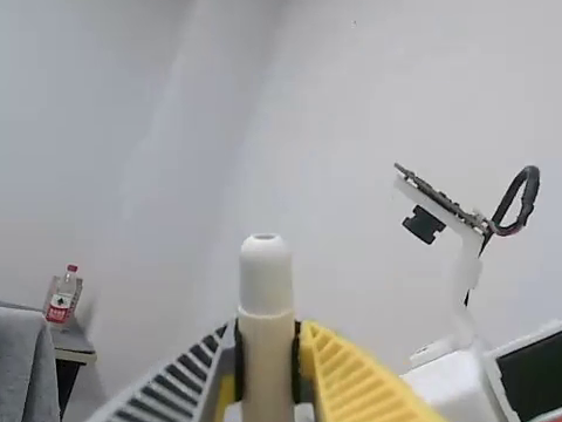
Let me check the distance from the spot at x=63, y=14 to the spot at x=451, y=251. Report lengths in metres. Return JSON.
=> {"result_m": 1.726}
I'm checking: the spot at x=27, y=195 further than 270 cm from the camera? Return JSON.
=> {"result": false}
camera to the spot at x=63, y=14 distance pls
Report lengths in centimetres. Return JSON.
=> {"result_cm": 200.9}
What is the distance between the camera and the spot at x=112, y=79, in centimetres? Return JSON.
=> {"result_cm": 207.1}
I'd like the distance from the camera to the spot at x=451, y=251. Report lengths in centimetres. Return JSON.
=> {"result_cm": 101.0}
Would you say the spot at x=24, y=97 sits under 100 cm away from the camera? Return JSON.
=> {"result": false}
